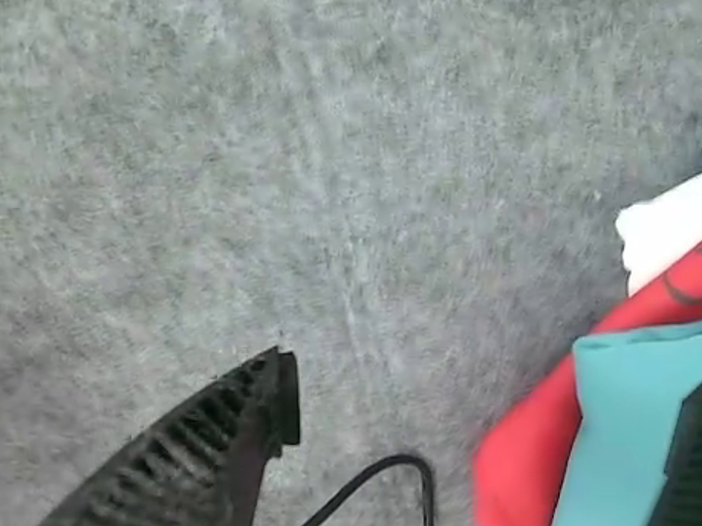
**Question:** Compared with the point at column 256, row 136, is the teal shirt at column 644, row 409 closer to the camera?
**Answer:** Yes

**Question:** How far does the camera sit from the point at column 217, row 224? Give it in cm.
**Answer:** About 22.3 cm

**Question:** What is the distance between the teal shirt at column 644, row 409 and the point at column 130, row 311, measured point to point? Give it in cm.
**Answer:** About 16.2 cm

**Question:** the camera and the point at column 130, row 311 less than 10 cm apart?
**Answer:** No

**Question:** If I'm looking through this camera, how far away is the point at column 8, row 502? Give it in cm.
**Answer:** About 26.5 cm

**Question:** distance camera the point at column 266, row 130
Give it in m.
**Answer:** About 0.213 m

